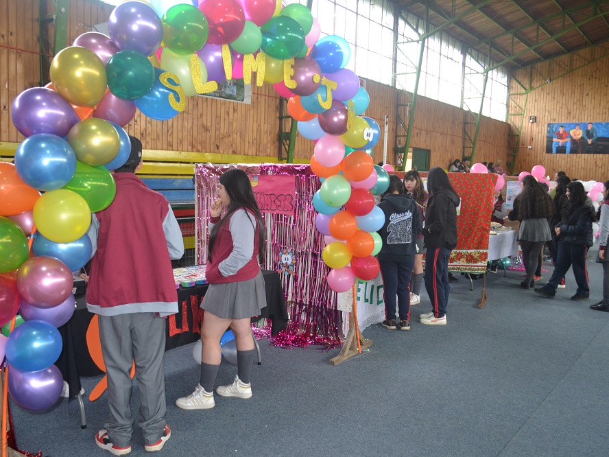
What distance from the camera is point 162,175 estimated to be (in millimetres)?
8009

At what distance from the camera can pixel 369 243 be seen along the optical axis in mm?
3435

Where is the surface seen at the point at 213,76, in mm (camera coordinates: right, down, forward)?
(-469, -784, 2499)

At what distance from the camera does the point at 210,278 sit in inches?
103

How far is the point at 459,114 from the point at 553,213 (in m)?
11.9

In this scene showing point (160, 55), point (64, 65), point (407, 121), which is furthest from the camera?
point (407, 121)

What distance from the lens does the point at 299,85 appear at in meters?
2.75

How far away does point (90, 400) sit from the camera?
2.69 meters

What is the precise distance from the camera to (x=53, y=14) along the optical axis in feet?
20.8

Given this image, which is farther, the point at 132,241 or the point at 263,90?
the point at 263,90

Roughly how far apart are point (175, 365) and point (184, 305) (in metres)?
0.60

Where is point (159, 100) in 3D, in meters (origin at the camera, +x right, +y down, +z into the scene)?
(-0.64, -0.57, 2.15)

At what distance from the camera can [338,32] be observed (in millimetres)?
10986

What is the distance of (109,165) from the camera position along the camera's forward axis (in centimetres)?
203

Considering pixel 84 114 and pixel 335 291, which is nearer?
pixel 84 114

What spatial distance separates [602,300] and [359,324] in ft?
9.82

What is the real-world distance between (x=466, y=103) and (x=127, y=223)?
1703 centimetres

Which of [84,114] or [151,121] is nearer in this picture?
[84,114]

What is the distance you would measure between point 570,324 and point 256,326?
9.70 ft

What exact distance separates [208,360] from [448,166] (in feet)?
49.9

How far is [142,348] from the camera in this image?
85.8 inches

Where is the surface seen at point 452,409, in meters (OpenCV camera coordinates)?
(0.86, 1.05, 2.80)

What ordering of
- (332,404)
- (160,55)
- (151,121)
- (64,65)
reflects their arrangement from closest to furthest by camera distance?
1. (64,65)
2. (160,55)
3. (332,404)
4. (151,121)
